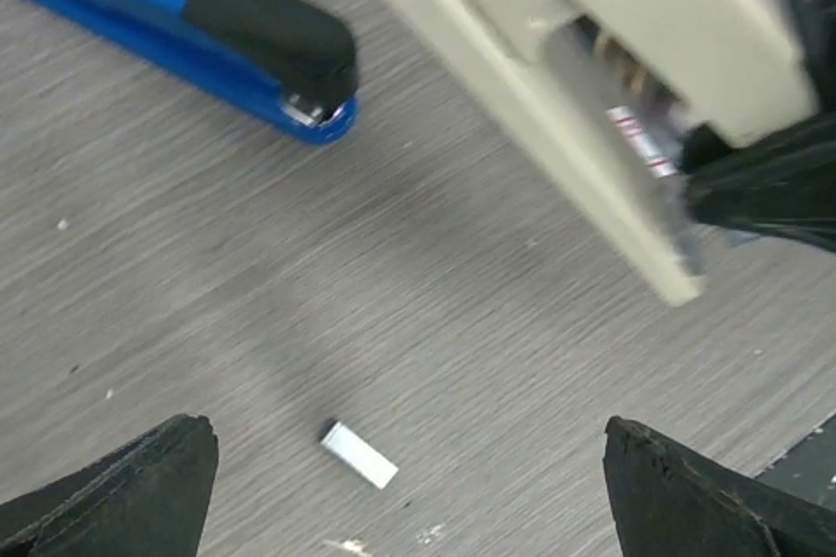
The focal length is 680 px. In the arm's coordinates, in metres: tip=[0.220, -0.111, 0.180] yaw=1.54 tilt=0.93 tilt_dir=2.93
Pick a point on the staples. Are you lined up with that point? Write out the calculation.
Staples: at (359, 455)
Spot straight below the gripper: (321, 395)
Offset right in the picture ≈ 0.016 m
Offset up in the picture ≈ -0.028 m
Picture right, in the arm's axes = (cos(yaw), sin(yaw)) = (cos(1.54), sin(1.54)) = (0.031, 1.000)
Picture up, in the arm's axes = (-sin(yaw), cos(yaw)) = (-1.000, 0.031)
Move = offset right * picture right + offset up * picture up = 0.016 * (0.031, 1.000) + (-0.028) * (-1.000, 0.031) = (0.028, 0.015) m
New position = tip + move = (0.220, -0.111) + (0.028, 0.015) = (0.248, -0.096) m
Length of the move = sqrt(0.028^2 + 0.015^2) = 0.032 m
Lined up (within 0.02 m)? 0.032 >= 0.02, so no
